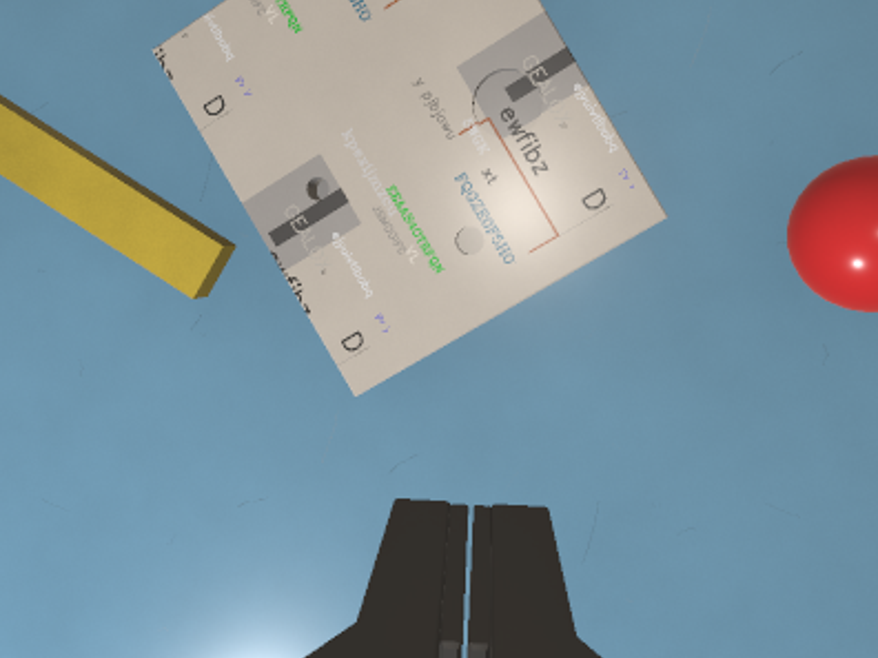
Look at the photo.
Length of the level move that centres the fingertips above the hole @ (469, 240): 1.8 in
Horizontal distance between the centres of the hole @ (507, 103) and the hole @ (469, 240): 1.5 in
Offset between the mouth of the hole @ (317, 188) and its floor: 0.4 in
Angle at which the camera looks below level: 79°
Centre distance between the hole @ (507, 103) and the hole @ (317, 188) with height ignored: 2.2 in
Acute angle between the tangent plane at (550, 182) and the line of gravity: 90°
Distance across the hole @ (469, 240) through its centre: 0.3 in
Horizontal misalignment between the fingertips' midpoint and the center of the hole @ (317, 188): 3.1 in
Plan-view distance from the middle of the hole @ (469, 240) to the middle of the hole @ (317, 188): 1.8 in
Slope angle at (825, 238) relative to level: 52°
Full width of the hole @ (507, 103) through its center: 0.7 in
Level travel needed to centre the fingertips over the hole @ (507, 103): 3.2 in
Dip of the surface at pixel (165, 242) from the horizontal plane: 0°
